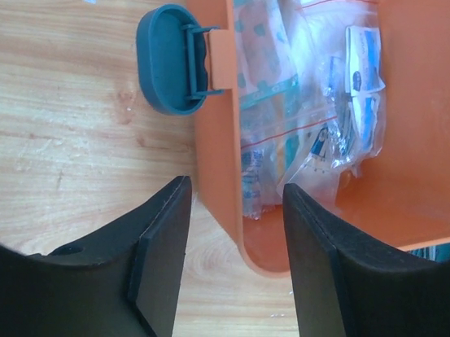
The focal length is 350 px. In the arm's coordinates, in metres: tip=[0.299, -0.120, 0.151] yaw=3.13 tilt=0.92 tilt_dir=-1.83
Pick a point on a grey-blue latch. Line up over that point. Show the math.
Grey-blue latch: at (164, 60)
Where the gripper would land: (185, 168)
Error right in the picture ~ -0.030 m
Error up in the picture ~ 0.054 m
Picture right, in the arm's axes = (cos(yaw), sin(yaw)) = (cos(3.13), sin(3.13)) = (-1.000, 0.012)
Picture up, in the arm's axes = (-sin(yaw), cos(yaw)) = (-0.012, -1.000)
Move = error right * picture right + error up * picture up = -0.030 * (-1.000, 0.012) + 0.054 * (-0.012, -1.000) = (0.029, -0.054) m
Target = tip + move = (0.299, -0.120) + (0.029, -0.054) = (0.328, -0.174) m
Length of the move = sqrt(0.029**2 + (-0.054)**2) = 0.061 m
Already lined up (within 0.02 m)? 0.061 >= 0.02, so no
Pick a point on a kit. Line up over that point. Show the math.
Kit: at (415, 191)
Where the gripper would land: (185, 168)
Error right in the picture ~ 0.155 m
Error up in the picture ~ -0.013 m
Picture right, in the arm's axes = (cos(yaw), sin(yaw)) = (cos(3.13), sin(3.13)) = (-1.000, 0.012)
Picture up, in the arm's axes = (-sin(yaw), cos(yaw)) = (-0.012, -1.000)
Move = error right * picture right + error up * picture up = 0.155 * (-1.000, 0.012) + (-0.013) * (-0.012, -1.000) = (-0.155, 0.015) m
Target = tip + move = (0.299, -0.120) + (-0.155, 0.015) = (0.144, -0.105) m
Length of the move = sqrt((-0.155)**2 + 0.015**2) = 0.156 m
Already lined up (within 0.02 m)? 0.156 >= 0.02, so no
